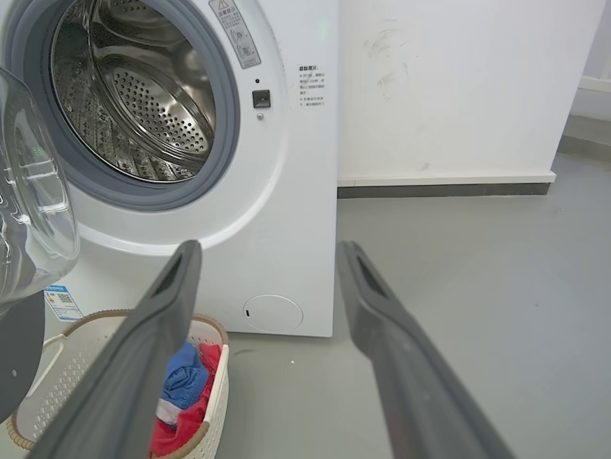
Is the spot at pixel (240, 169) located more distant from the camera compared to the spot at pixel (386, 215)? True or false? false
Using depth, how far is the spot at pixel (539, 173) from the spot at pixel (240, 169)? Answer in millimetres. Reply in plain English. The vector from the spot at pixel (539, 173) to the spot at pixel (240, 169) has a length of 1004mm.
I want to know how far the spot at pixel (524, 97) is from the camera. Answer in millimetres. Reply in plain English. In camera coordinates, the spot at pixel (524, 97) has a depth of 984mm.
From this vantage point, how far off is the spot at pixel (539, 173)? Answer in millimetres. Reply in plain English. The camera's distance to the spot at pixel (539, 173) comes out to 1107mm.
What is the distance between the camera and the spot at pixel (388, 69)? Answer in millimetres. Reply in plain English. The camera is separated from the spot at pixel (388, 69) by 944mm.
